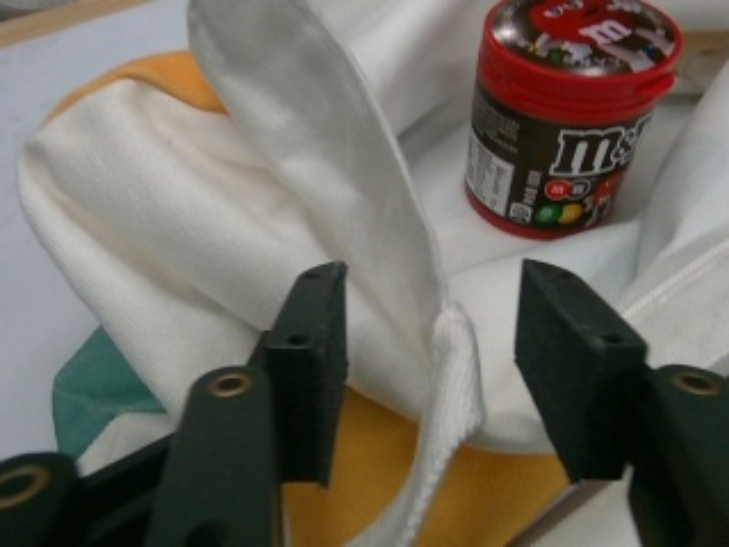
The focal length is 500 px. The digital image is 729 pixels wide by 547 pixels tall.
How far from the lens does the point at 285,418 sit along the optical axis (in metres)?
0.074

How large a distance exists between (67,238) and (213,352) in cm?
4.8

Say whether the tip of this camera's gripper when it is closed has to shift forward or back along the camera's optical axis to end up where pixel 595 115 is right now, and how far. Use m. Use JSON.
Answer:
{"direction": "forward", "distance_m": 0.041}

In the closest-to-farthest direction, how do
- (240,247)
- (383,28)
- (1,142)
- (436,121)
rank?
(240,247)
(383,28)
(436,121)
(1,142)

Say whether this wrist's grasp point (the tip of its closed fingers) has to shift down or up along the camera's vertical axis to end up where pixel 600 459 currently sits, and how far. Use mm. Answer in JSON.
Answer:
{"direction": "down", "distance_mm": 21}

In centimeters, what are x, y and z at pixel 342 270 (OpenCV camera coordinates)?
(-0.4, -0.1, 9.6)

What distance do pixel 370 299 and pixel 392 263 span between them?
0.50 inches

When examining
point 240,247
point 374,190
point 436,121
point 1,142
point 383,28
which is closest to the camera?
point 374,190

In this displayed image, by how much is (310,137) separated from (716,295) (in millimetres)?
103

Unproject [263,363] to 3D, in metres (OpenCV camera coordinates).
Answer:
(-0.015, 0.013, 0.074)

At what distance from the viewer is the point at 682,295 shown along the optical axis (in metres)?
0.120

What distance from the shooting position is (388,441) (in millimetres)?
148

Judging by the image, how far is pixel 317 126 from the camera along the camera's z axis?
0.101m

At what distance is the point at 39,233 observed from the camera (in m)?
0.126

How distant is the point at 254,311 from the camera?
0.117m

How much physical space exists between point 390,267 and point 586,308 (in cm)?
3.8

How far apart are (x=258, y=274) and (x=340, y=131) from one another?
0.037 metres

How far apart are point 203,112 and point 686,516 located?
0.470 feet

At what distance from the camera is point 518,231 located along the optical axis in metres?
0.201

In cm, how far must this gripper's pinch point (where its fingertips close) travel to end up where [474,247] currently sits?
9.5

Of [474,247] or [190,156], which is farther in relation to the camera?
[474,247]

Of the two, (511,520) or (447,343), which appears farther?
(511,520)

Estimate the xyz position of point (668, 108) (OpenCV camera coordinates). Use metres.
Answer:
(0.157, -0.085, 0.248)

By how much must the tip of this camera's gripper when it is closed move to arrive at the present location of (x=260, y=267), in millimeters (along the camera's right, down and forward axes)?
(-37, -9, -1)

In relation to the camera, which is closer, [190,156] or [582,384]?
[582,384]

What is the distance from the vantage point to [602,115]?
15.4 centimetres

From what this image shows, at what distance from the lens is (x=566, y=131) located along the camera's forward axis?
15.9cm
